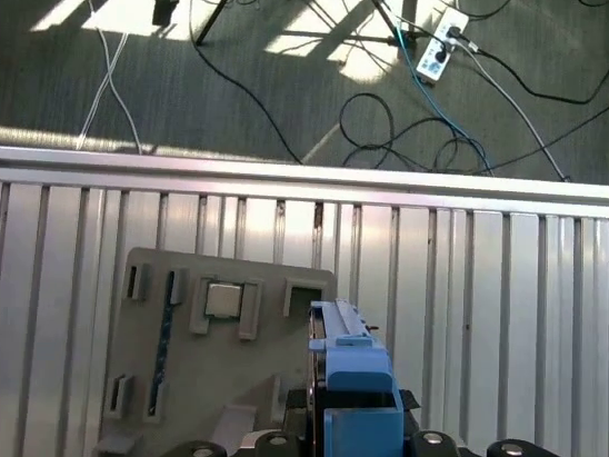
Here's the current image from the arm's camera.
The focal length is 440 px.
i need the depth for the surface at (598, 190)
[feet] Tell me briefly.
In camera coordinates, the surface at (598, 190) has a depth of 1.5 feet.
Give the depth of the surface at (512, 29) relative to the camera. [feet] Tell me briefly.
Measured from the camera, the surface at (512, 29) is 4.5 feet away.
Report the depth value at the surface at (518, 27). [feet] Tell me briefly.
Relative to the camera, the surface at (518, 27) sits at a depth of 4.5 feet.
